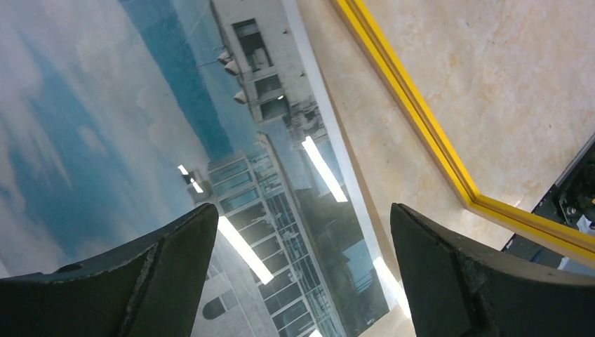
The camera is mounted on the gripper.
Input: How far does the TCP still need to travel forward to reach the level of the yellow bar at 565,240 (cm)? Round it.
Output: Approx. 6 cm.
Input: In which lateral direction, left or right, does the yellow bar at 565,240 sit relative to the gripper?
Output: Right.
